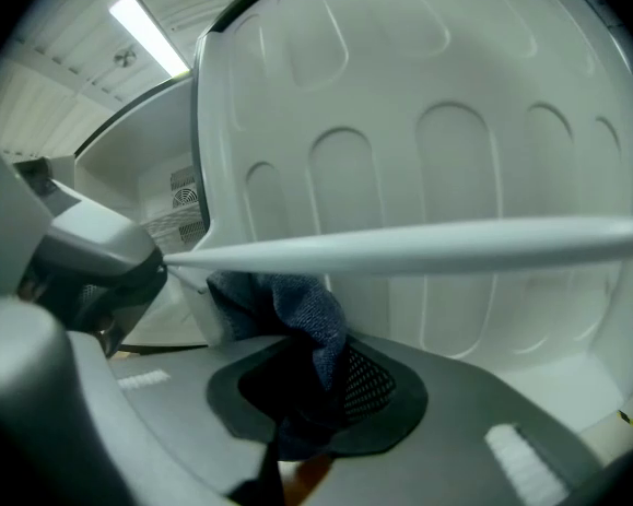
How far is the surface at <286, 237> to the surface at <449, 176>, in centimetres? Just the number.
10.4
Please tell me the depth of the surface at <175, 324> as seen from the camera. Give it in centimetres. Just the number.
27.5
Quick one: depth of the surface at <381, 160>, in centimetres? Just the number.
7.4
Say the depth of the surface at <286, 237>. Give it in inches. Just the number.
4.6
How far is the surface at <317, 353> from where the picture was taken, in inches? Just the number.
3.4
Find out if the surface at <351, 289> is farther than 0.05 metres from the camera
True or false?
True.
